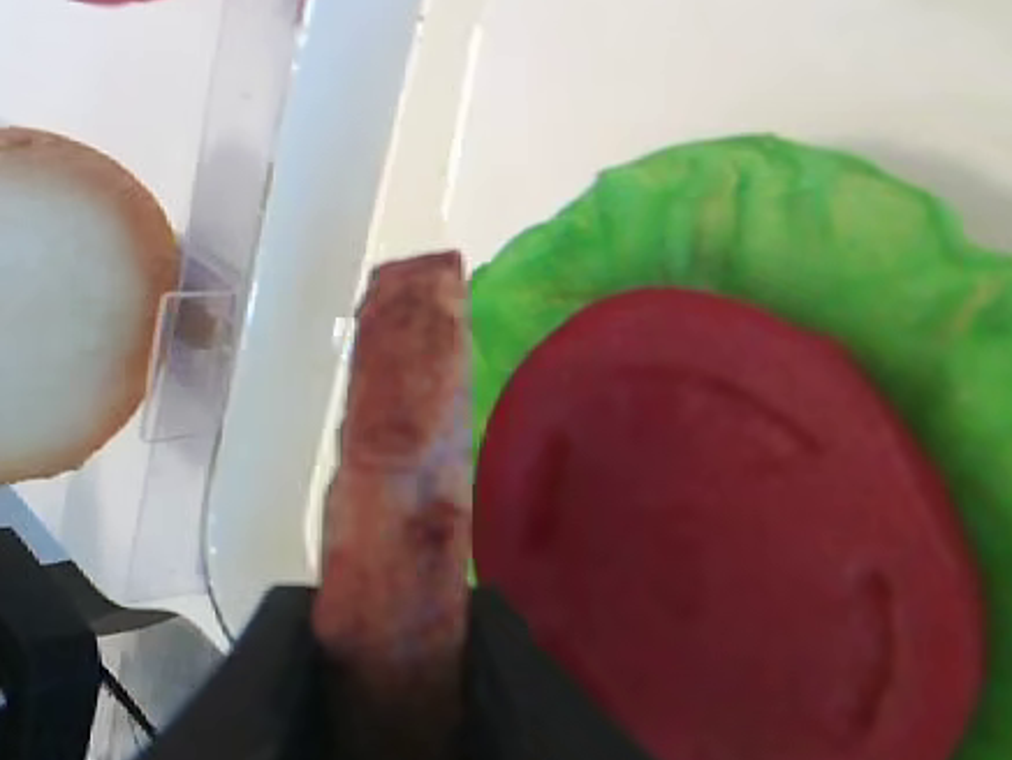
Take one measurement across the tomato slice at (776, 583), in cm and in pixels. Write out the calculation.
Real size ≈ 8.1 cm
Edges: (540, 347), (950, 757)
Size in pixels = sqrt((950 - 540)^2 + (757 - 347)^2) = 580 px
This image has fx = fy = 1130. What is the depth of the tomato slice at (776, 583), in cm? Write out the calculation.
Distance from the camera = focal length * real size / size in pixels = 1130 * 8.1 / 580 = 15.8 cm
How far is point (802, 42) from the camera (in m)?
0.18
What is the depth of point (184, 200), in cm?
31.7
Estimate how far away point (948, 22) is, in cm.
16.1
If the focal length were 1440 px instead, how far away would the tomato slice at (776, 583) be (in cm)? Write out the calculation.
Distance from the camera = focal length * real size / size in pixels = 1440 * 8.1 / 580 = 20.1 cm
